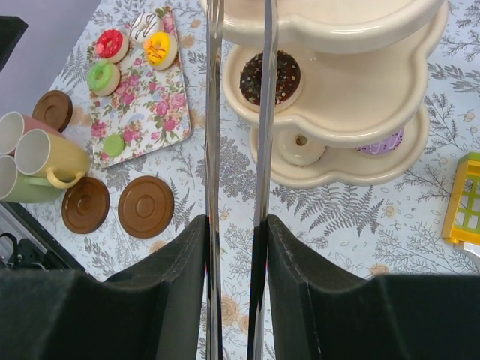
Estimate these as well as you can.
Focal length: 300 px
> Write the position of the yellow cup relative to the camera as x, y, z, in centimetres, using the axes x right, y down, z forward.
(-33.9, -4.9, 51.3)
